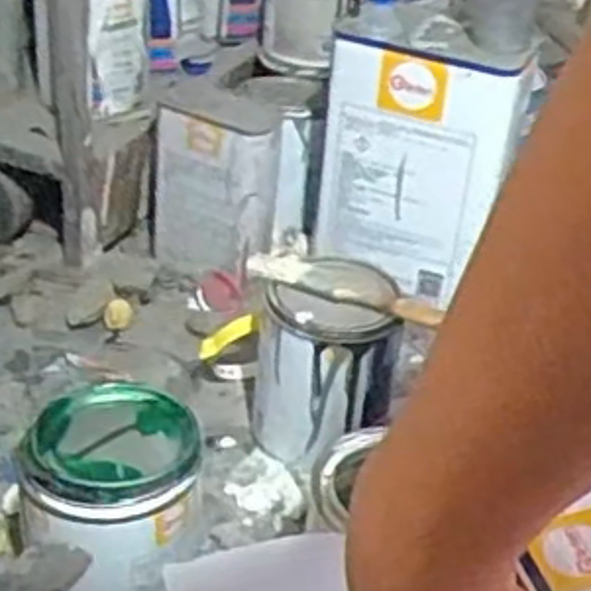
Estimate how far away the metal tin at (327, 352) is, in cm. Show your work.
Edges: (329, 257), (305, 472)
Actual span ≈ 16.3 cm
Apparent span = √((329 - 305)² + (472 - 257)²) = 216 px
Focal length ≈ 1120 px
Depth = focal length × actual span / apparent span = 1120 × 16.3 / 216 = 84.5 cm
